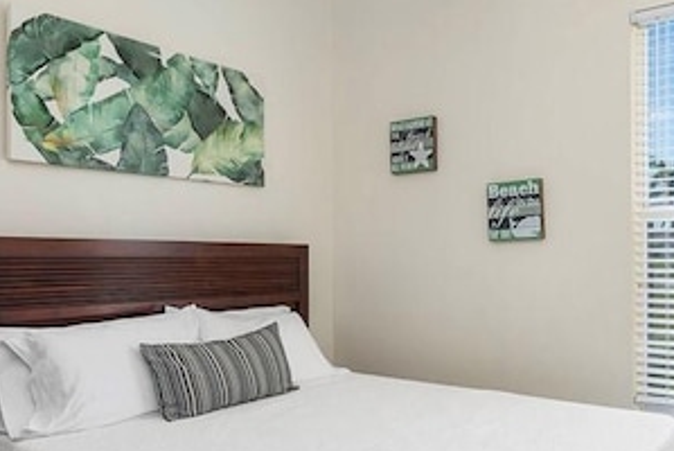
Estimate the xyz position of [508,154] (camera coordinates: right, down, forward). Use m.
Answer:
(0.89, -0.36, 3.12)

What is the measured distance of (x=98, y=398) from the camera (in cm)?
246

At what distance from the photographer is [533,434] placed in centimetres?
203

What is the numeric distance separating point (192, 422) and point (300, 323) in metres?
1.00

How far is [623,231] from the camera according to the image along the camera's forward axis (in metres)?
2.69

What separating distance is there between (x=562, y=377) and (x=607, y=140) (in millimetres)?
1165

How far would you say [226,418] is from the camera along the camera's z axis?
2.46 metres

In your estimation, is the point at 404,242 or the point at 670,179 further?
the point at 404,242

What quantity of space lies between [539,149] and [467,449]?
5.43 ft

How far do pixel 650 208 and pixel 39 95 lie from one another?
104 inches

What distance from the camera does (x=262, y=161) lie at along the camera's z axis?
3602mm

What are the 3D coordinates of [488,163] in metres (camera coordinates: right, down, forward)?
(0.80, -0.32, 3.21)

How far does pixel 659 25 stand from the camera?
2.69 m

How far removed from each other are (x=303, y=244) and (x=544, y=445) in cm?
213

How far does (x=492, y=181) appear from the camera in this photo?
3.18m

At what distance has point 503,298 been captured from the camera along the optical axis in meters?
3.12

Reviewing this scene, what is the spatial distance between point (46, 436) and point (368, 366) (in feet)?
5.98

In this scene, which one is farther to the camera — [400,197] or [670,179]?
[400,197]

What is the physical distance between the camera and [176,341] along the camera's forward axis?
2816 mm

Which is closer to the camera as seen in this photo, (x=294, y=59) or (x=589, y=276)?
(x=589, y=276)

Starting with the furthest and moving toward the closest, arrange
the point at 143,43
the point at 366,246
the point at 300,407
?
the point at 366,246, the point at 143,43, the point at 300,407

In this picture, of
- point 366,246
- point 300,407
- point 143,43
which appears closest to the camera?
point 300,407

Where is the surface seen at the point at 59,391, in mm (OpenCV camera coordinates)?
(-955, 601, 2451)
